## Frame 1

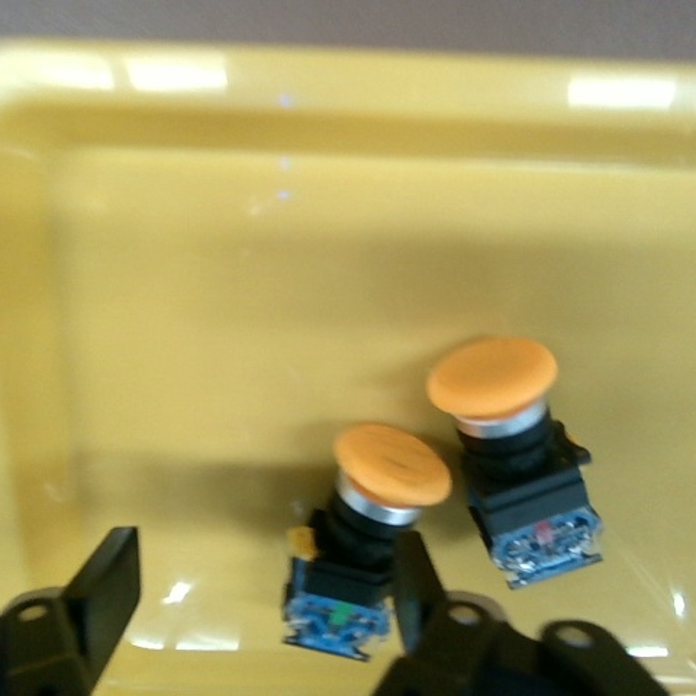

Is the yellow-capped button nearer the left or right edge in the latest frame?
right
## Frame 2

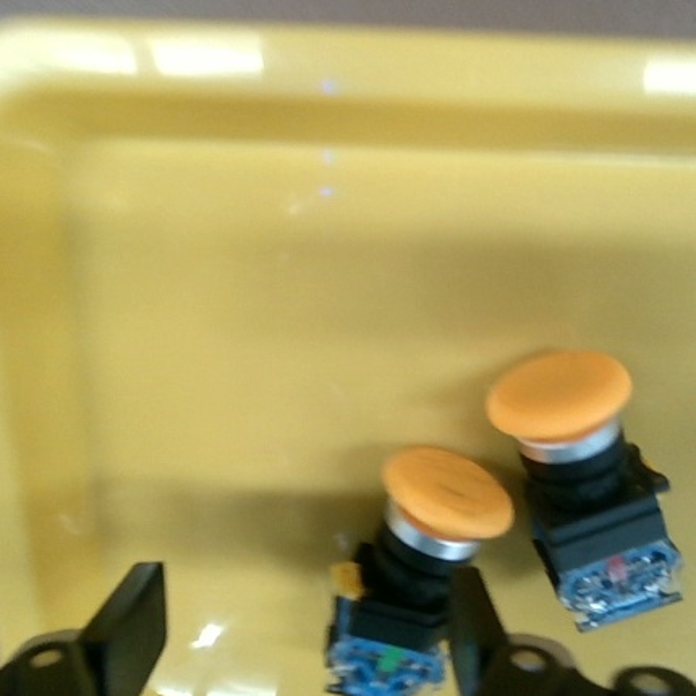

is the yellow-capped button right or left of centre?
right
